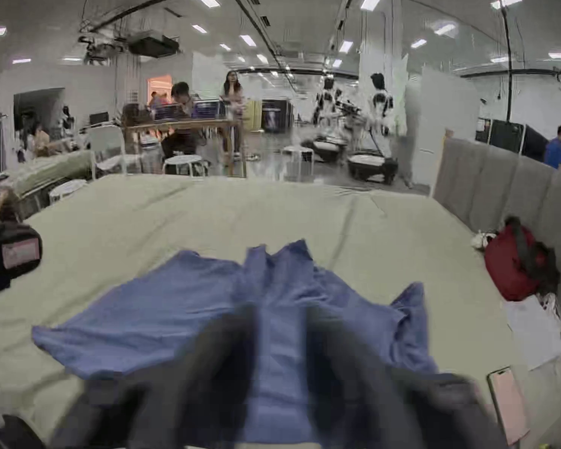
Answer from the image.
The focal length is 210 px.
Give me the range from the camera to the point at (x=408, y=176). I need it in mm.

2794 millimeters.

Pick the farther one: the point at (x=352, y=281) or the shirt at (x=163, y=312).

The point at (x=352, y=281).

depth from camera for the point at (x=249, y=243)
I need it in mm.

556 millimeters.

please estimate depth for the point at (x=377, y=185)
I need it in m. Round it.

2.66 meters.

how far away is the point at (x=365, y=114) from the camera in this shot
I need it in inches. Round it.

95 inches.

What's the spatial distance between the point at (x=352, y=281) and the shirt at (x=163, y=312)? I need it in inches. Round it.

15 inches.

